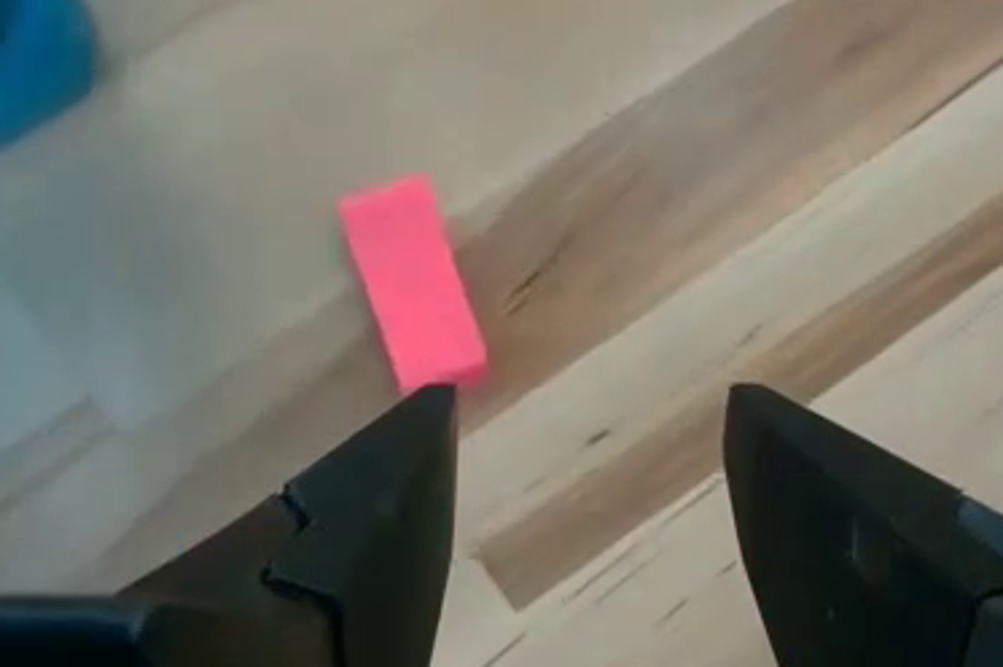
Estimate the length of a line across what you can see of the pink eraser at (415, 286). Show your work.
Real span: about 2.1 cm
Endpoints: (370, 301), (457, 273)
Apparent span = sqrt((457 - 370)^2 + (301 - 273)^2) = 91 px
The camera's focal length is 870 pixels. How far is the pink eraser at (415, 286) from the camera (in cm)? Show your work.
Depth = focal length * real span / apparent span = 870 * 2.1 / 91 = 20.1 cm
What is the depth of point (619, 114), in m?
0.21
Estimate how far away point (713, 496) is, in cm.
21.9
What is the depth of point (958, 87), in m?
0.22
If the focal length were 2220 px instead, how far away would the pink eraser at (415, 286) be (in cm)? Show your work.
Depth = focal length * real span / apparent span = 2220 * 2.1 / 91 = 51.2 cm
